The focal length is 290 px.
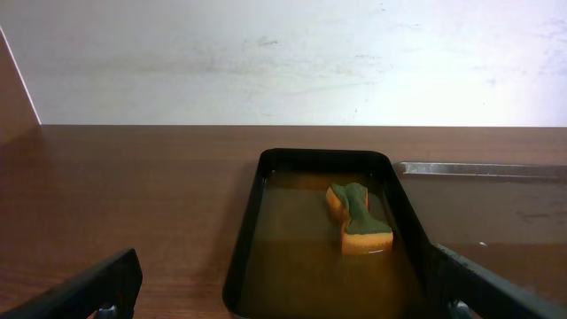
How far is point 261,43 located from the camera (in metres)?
0.56

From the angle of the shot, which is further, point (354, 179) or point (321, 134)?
point (321, 134)

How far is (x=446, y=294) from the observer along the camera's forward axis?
8.3 centimetres

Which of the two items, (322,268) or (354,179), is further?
(354,179)

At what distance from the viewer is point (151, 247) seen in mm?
328

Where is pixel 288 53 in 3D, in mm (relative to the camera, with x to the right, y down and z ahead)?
(8, -209, 564)

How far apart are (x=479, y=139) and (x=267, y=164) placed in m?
0.43

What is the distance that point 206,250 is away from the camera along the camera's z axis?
0.32 meters

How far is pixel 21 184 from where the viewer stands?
1.444ft

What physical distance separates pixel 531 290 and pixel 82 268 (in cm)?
45.3

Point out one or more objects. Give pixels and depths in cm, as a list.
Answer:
- black basin (244,257): 30.0 cm

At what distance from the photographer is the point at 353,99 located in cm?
60.7

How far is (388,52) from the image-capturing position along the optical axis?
55.9 cm

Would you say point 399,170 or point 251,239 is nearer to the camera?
point 251,239

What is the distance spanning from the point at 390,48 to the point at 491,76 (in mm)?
220

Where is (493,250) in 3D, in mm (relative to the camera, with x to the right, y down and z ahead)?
(232, 100, 316)

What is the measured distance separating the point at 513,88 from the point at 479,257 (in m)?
0.46

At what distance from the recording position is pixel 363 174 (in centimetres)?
44.5
